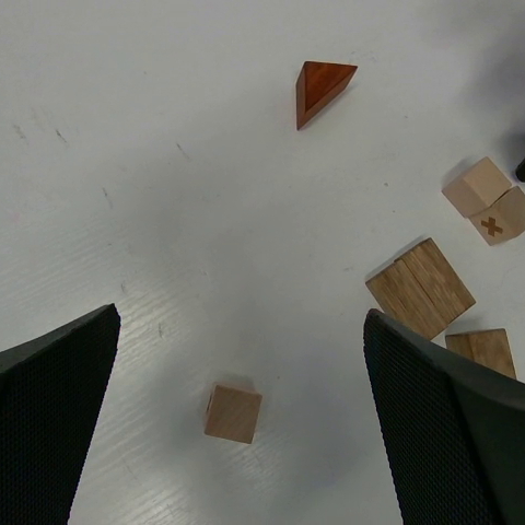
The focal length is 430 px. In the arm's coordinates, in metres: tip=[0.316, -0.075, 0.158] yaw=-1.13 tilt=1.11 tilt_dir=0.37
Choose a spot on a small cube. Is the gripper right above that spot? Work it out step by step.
Small cube: at (474, 190)
Where the gripper would land: (219, 338)
Offset right in the image: about 0.186 m
Offset up in the image: about 0.110 m
Image right, in the arm's axes = (cos(yaw), sin(yaw)) = (cos(-1.13), sin(-1.13)) = (0.427, -0.904)
Image up, in the arm's axes = (-sin(yaw), cos(yaw)) = (0.904, 0.427)
Move = offset right * image right + offset up * image up = 0.186 * (0.427, -0.904) + 0.110 * (0.904, 0.427) = (0.179, -0.121) m
New position = tip + move = (0.316, -0.075) + (0.179, -0.121) = (0.495, -0.196) m
Distance to move = sqrt(0.179^2 + (-0.121)^2) = 0.216 m
Lined up (within 0.02 m)? 0.216 >= 0.02, so no
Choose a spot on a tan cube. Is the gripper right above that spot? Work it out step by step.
Tan cube: at (513, 212)
Where the gripper would land: (219, 338)
Offset right in the image: about 0.215 m
Offset up in the image: about 0.095 m
Image right, in the arm's axes = (cos(yaw), sin(yaw)) = (cos(-1.13), sin(-1.13)) = (0.427, -0.904)
Image up, in the arm's axes = (-sin(yaw), cos(yaw)) = (0.904, 0.427)
Move = offset right * image right + offset up * image up = 0.215 * (0.427, -0.904) + 0.095 * (0.904, 0.427) = (0.178, -0.154) m
New position = tip + move = (0.316, -0.075) + (0.178, -0.154) = (0.494, -0.229) m
Distance to move = sqrt(0.178^2 + (-0.154)^2) = 0.235 m
Lined up (within 0.02 m)? 0.235 >= 0.02, so no
